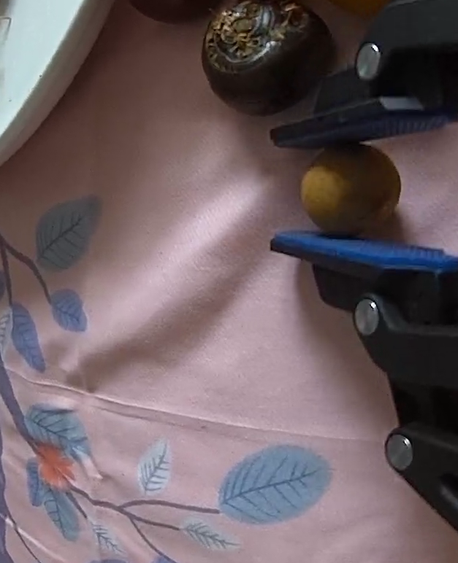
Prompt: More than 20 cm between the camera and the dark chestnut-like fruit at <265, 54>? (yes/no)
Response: no

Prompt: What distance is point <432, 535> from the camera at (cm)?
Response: roughly 11.1 cm

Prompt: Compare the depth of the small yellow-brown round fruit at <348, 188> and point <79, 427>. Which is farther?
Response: point <79, 427>

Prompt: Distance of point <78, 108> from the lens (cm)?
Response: roughly 17.1 cm

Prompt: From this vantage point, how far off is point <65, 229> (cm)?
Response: roughly 17.6 cm

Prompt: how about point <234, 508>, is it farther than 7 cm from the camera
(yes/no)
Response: yes

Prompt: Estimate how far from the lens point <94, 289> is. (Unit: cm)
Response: roughly 16.8 cm

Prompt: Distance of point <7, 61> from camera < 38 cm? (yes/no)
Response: yes

